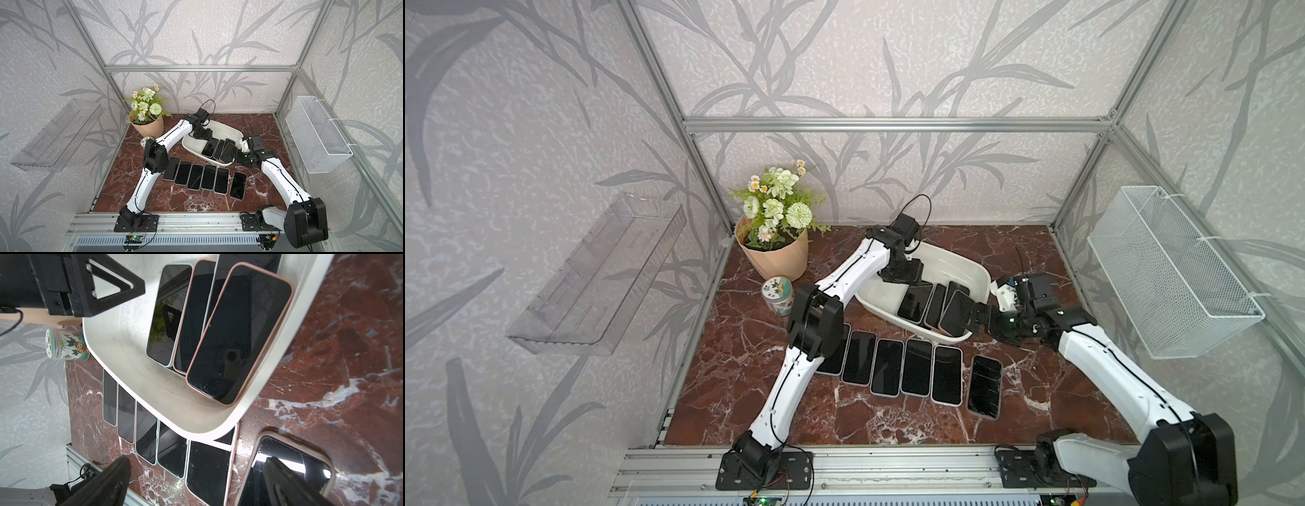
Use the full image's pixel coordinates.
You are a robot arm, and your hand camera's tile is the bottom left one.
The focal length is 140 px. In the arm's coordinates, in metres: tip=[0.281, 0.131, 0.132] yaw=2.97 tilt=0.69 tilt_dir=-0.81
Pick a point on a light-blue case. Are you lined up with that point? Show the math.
Light-blue case: at (167, 315)
Going straight down, the gripper lands at: (247, 413)
Gap right in the image ≈ -0.128 m
Gap up in the image ≈ 0.142 m
Image right, in the arm's axes = (cos(yaw), sin(yaw)) = (cos(2.97), sin(2.97)) = (-0.985, 0.171)
Image up, in the arm's axes = (-sin(yaw), cos(yaw)) = (-0.171, -0.985)
Move = gap right · image right + gap up · image up = -0.128 · (-0.985, 0.171) + 0.142 · (-0.171, -0.985) = (0.102, -0.162) m
Goal = tip + move = (0.281, 0.131) + (0.102, -0.162) = (0.383, -0.031) m
Distance to move = √(0.102² + (-0.162)²) = 0.191 m
Lined up (within 0.02 m)? 0.191 ≥ 0.02, so no
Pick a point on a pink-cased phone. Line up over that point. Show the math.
Pink-cased phone: at (237, 332)
Going straight down, the gripper lands at: (247, 413)
Gap right in the image ≈ -0.006 m
Gap up in the image ≈ 0.099 m
Image right, in the arm's axes = (cos(yaw), sin(yaw)) = (cos(2.97), sin(2.97)) = (-0.985, 0.171)
Image up, in the arm's axes = (-sin(yaw), cos(yaw)) = (-0.171, -0.985)
Move = gap right · image right + gap up · image up = -0.006 · (-0.985, 0.171) + 0.099 · (-0.171, -0.985) = (-0.011, -0.099) m
Goal = tip + move = (0.281, 0.131) + (-0.011, -0.099) = (0.270, 0.032) m
Distance to move = √((-0.011)² + (-0.099)²) = 0.100 m
Lined up before moving (within 0.02 m)? 0.100 ≥ 0.02, so no
